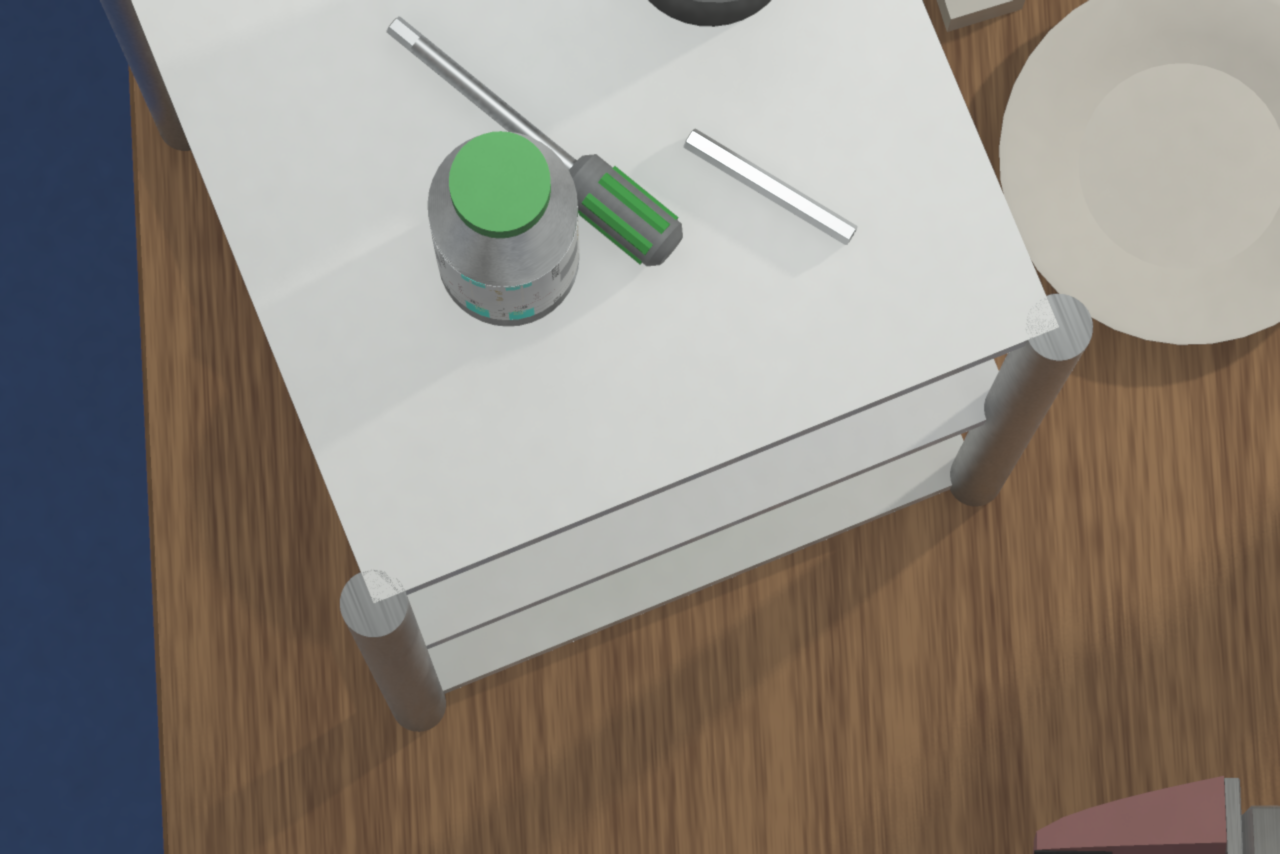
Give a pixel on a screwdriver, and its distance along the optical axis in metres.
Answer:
(589, 173), 1.764 metres

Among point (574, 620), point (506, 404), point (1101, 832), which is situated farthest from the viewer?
point (574, 620)

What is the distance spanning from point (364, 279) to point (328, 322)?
0.059ft

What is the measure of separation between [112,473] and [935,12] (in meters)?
0.81

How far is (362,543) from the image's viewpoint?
1.77 meters

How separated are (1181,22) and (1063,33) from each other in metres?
0.05

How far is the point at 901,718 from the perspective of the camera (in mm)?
2176

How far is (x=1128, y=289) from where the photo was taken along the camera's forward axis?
2186 mm

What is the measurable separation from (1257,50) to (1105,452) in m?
0.17

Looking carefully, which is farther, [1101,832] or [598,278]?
[1101,832]

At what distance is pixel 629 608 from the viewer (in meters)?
2.17

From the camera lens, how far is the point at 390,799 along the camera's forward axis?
7.122ft

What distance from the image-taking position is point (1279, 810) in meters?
1.98

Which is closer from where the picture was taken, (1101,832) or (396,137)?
(396,137)

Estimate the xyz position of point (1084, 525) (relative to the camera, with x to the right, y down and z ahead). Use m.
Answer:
(0.175, 0.039, 2.186)

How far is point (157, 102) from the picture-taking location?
2101 millimetres

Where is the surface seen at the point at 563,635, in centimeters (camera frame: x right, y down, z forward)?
(-3.0, 8.1, 216.4)

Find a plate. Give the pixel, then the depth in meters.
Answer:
[1153, 165], 2.200 meters

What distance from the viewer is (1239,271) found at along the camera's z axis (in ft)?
7.19
